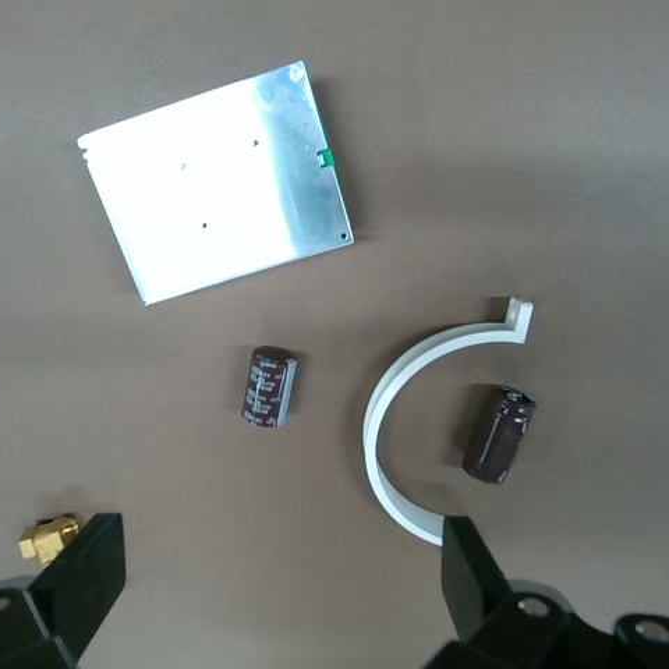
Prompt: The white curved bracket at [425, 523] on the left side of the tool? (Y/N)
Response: N

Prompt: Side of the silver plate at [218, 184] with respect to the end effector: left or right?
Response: left

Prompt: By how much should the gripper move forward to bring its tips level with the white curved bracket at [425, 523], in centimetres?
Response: 21.7

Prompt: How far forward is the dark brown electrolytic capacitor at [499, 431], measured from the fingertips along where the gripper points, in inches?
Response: 7.4

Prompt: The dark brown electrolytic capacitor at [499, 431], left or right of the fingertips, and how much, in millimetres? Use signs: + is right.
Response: 130

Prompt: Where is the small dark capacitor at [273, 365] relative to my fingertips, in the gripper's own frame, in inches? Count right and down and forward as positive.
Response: -0.7, -1.2, 7.1

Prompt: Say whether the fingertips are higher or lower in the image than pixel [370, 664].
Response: higher

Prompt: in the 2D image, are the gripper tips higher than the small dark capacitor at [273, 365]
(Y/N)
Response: N

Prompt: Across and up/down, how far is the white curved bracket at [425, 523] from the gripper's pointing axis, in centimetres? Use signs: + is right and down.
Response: 8.8, 8.9

